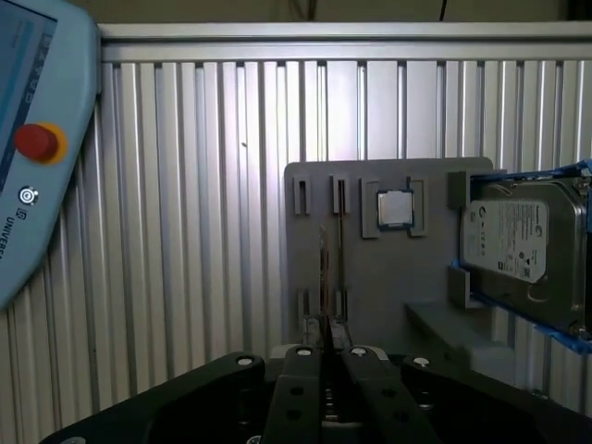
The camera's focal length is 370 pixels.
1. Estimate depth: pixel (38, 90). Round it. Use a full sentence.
From the lens, pixel (38, 90) is about 0.31 metres away.
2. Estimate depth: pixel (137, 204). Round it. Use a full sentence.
From the lens, pixel (137, 204) is about 0.36 metres away.
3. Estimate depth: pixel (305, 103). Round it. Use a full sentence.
From the lens, pixel (305, 103) is about 0.35 metres away.
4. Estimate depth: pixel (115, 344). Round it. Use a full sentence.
From the lens, pixel (115, 344) is about 0.37 metres away.
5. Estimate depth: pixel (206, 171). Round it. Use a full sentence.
From the lens, pixel (206, 171) is about 0.36 metres away.
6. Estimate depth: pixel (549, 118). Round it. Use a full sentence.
From the lens, pixel (549, 118) is about 0.36 metres away.
